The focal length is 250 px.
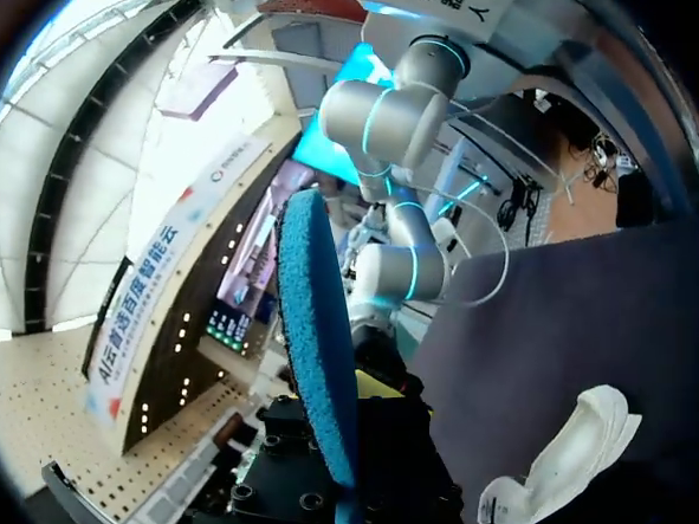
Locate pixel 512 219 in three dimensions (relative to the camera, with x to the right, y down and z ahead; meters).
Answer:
(1.595, -0.439, 2.057)

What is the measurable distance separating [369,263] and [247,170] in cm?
602.7

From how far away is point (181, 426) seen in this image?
450.0cm

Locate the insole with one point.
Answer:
(319, 377)

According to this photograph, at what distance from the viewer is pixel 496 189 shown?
2.69 metres

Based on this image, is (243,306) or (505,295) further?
(243,306)

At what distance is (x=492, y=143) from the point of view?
5.065 feet

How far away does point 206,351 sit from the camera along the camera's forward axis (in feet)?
20.59

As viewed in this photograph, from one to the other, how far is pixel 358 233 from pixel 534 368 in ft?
9.00

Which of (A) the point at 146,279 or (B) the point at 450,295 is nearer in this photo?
(B) the point at 450,295

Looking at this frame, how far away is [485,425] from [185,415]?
25.316ft

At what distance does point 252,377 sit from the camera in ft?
21.41

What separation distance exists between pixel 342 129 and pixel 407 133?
9.7 centimetres

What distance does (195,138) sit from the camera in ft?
14.19

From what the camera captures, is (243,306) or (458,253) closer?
(458,253)

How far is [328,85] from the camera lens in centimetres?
266.1

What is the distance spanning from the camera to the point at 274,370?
266.19 inches

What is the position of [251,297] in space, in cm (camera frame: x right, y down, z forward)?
(-279.2, 98.5, 668.8)
